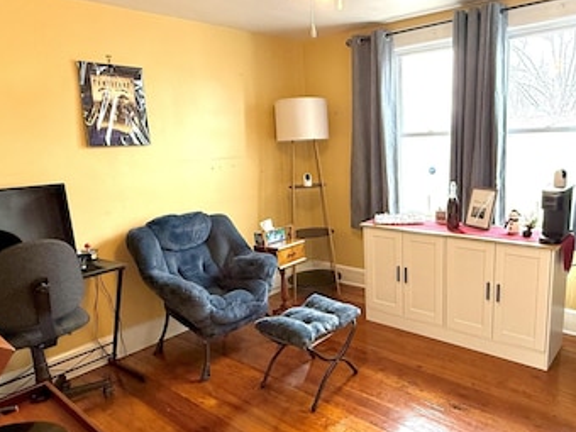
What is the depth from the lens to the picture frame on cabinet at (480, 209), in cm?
307.6
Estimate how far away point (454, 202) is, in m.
3.107
